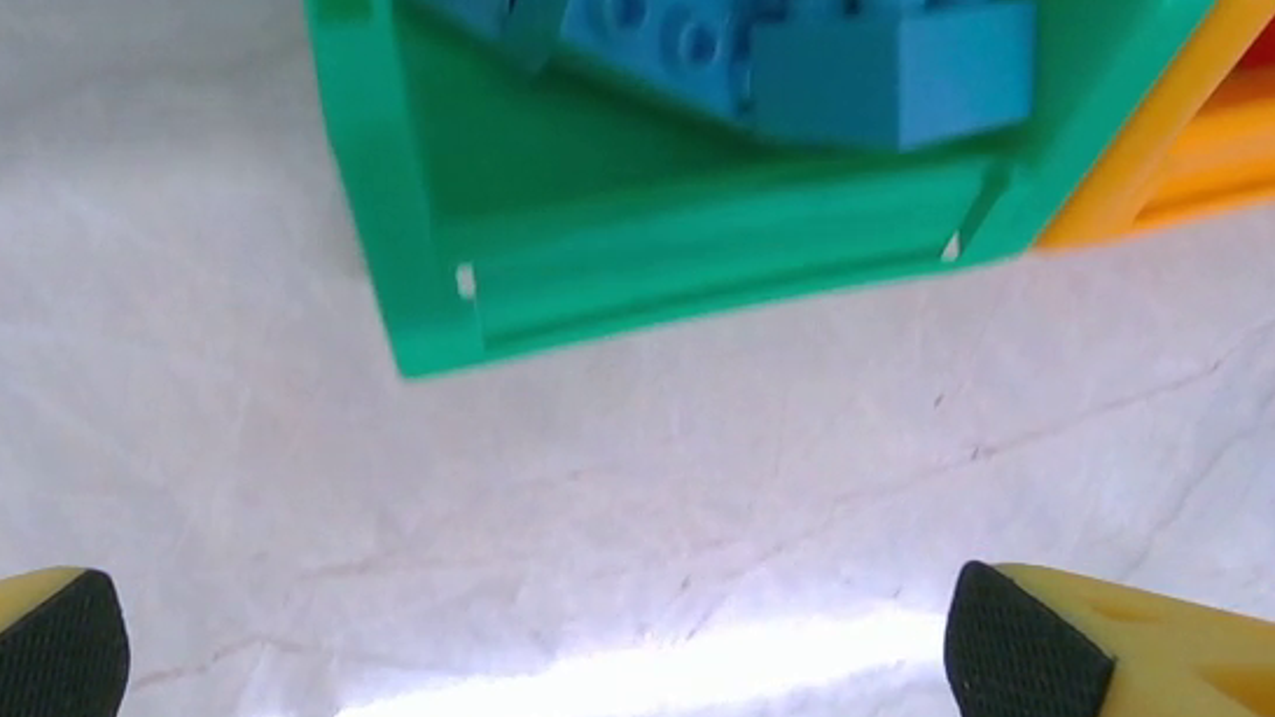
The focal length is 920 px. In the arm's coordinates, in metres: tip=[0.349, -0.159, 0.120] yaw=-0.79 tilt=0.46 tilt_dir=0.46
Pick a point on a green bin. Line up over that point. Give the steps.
Green bin: pixel (391, 209)
Going straight down, the gripper lands at: (458, 428)
Gap right in the image ≈ -0.014 m
Gap up in the image ≈ 0.043 m
Image right, in the arm's axes = (cos(yaw), sin(yaw)) = (cos(-0.79), sin(-0.79)) = (0.704, -0.710)
Image up, in the arm's axes = (-sin(yaw), cos(yaw)) = (0.710, 0.704)
Move = gap right * image right + gap up * image up = -0.014 * (0.704, -0.710) + 0.043 * (0.710, 0.704) = (0.021, 0.040) m
Target = tip + move = (0.349, -0.159) + (0.021, 0.040) = (0.370, -0.119) m
Length of the move = sqrt(0.021^2 + 0.040^2) = 0.045 m
Lined up before moving (within 0.02 m)? 0.045 >= 0.02, so no
